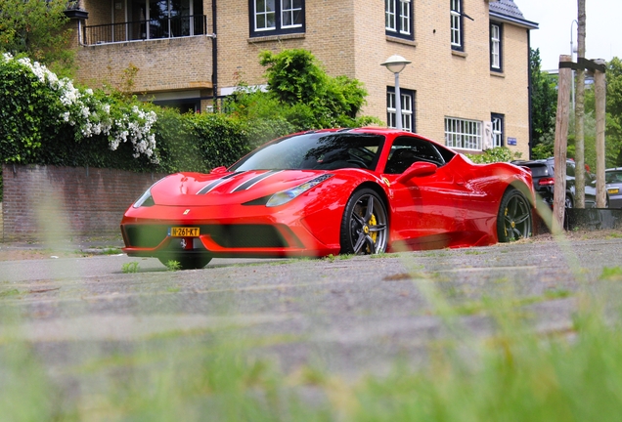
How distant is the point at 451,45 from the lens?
29438 millimetres

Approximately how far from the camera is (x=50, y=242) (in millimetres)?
3730

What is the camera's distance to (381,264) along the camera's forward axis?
213 inches

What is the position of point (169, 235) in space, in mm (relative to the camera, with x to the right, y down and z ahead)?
(-1167, 206, 7273)

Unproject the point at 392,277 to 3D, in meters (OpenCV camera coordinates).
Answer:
(0.33, 0.27, 3.55)

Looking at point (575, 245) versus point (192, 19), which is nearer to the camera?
point (575, 245)

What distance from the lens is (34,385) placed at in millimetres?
1743

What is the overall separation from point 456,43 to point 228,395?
29489 mm

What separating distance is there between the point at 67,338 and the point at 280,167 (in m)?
5.92

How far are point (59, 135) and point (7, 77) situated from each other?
54.9 inches

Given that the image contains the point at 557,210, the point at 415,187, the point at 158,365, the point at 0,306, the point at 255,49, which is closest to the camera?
the point at 158,365

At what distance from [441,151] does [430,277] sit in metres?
6.06

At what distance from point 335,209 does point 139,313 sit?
4.55 meters

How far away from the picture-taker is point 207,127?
18.2 metres

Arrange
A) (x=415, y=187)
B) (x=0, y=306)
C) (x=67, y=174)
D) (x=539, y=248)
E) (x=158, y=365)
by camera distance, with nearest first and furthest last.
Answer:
(x=158, y=365), (x=0, y=306), (x=539, y=248), (x=415, y=187), (x=67, y=174)

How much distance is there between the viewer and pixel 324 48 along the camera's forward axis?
25.0 meters

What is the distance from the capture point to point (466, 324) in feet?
7.12

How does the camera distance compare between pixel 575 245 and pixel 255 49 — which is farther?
pixel 255 49

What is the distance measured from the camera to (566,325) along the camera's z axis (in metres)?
2.09

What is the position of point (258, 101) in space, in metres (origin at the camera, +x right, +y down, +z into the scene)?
(-1.21, -2.55, 20.41)

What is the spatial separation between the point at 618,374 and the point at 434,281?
177 centimetres

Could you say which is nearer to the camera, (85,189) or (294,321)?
(294,321)

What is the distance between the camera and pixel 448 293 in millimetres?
2826
